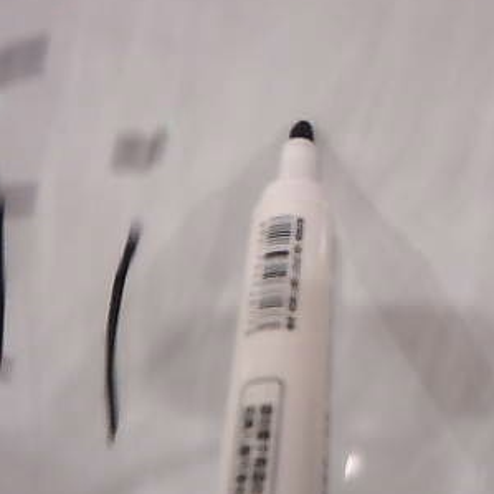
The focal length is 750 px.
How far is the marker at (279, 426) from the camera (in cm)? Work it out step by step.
Real span ≈ 1.5 cm
Opposite edges: (224, 422), (330, 431)
Span in the image = √((330 - 224)² + (431 - 422)²) = 106 px
Depth = focal length · real span / span in the image = 750 · 1.5 / 106 = 10.6 cm
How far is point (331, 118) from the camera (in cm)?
14.7
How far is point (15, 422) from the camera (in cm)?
19.7
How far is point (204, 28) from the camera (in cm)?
14.5
